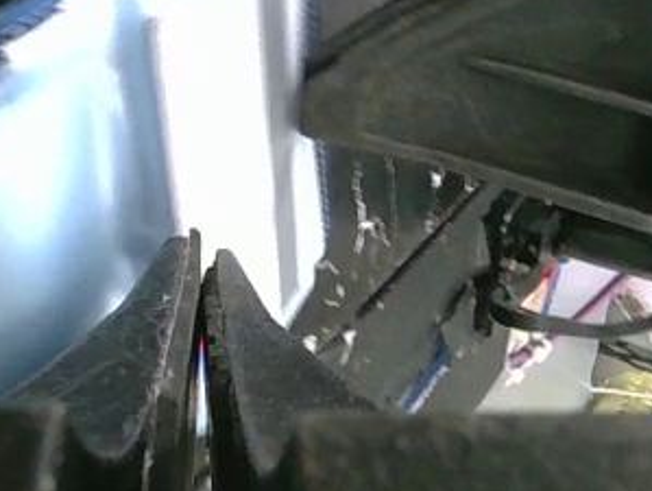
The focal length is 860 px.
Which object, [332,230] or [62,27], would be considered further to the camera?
[332,230]

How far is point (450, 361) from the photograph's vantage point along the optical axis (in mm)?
384

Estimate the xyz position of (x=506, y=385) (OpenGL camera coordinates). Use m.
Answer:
(0.097, -0.075, -0.493)

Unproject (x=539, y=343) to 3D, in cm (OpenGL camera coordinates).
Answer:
(12.3, -5.6, -52.8)

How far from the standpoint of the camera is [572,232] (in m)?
0.45

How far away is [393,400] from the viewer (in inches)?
13.52

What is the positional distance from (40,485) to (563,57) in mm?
156

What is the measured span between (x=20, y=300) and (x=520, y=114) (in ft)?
0.35

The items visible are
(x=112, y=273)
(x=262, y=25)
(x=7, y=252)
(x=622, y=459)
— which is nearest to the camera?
(x=622, y=459)

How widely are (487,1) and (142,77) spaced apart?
0.227 ft

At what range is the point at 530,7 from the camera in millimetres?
167

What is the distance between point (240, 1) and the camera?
155 millimetres

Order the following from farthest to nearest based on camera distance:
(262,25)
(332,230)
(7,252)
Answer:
(332,230) → (262,25) → (7,252)

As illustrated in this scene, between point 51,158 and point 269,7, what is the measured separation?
6.1 centimetres

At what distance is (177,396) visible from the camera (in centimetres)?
9.4

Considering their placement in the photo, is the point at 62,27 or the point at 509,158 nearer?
the point at 62,27

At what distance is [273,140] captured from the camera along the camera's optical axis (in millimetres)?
178

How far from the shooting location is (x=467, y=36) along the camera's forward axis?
169mm

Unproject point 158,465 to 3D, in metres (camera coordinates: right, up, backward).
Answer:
(-0.014, -0.018, -0.073)

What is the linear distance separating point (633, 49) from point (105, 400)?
131 millimetres

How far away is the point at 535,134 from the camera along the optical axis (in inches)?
7.09

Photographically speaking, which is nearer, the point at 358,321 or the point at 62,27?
the point at 62,27

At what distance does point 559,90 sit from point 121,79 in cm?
8.8
